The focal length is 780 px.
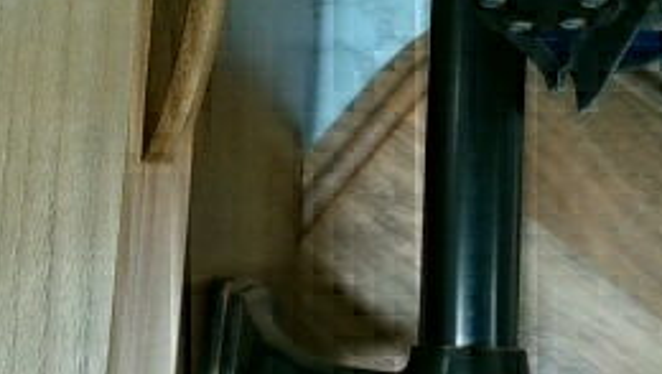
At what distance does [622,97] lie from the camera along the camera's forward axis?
0.746 ft

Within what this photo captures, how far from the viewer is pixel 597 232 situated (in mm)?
222

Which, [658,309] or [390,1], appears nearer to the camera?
[658,309]

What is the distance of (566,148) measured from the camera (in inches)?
8.96

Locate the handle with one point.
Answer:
(474, 222)

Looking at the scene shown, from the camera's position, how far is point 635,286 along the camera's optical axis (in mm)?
218

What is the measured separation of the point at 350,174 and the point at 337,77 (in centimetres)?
3.6

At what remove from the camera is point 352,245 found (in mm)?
235

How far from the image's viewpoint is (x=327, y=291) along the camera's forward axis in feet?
0.767

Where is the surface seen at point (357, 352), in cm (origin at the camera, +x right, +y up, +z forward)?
(0.8, -4.9, 23.0)

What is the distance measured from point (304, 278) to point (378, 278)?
22mm

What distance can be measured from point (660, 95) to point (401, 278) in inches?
3.70

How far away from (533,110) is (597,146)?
2.2cm

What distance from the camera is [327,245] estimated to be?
9.30 inches

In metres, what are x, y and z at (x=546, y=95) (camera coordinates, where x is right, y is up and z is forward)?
(0.064, 0.027, 0.230)

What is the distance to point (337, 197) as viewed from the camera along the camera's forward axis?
23.8 centimetres
